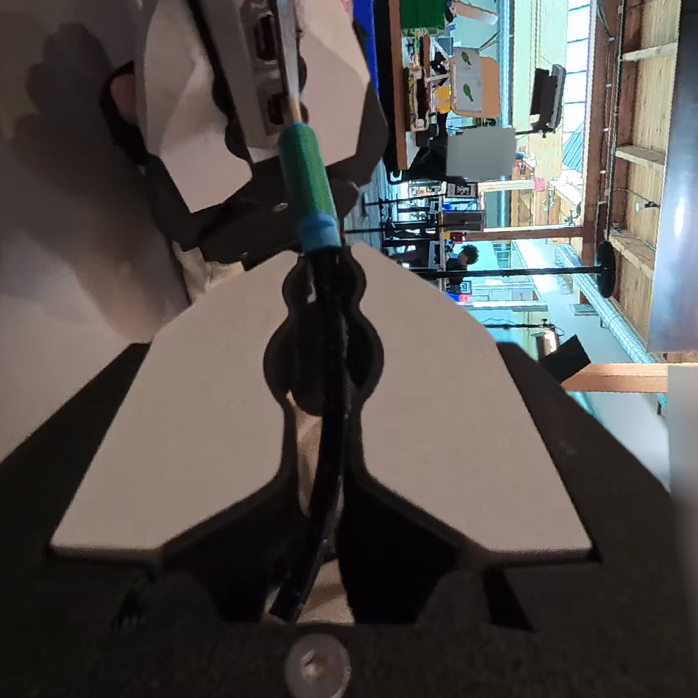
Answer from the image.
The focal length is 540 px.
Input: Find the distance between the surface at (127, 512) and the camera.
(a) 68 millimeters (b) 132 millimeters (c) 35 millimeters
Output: a
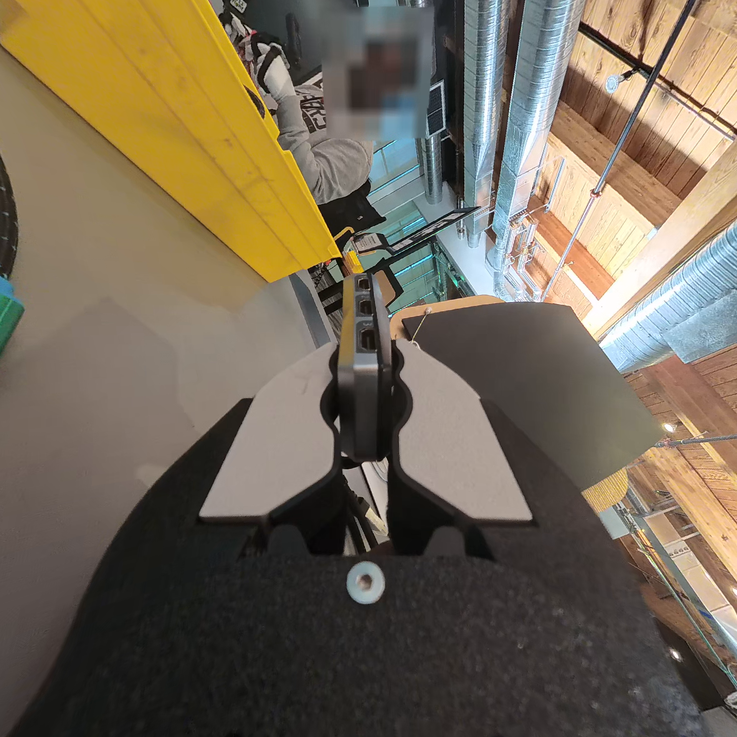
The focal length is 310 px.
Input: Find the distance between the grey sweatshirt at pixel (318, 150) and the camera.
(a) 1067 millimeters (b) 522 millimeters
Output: a
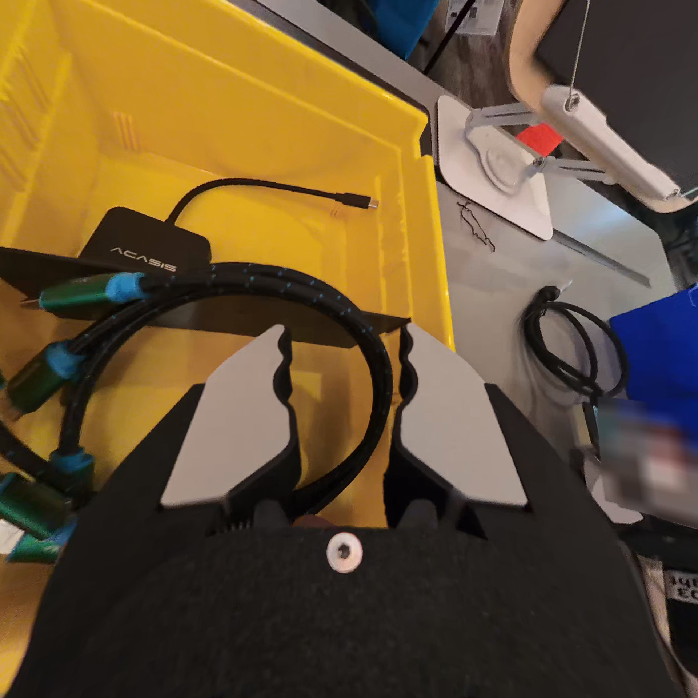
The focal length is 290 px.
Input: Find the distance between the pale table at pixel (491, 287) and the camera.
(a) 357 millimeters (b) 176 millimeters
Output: a
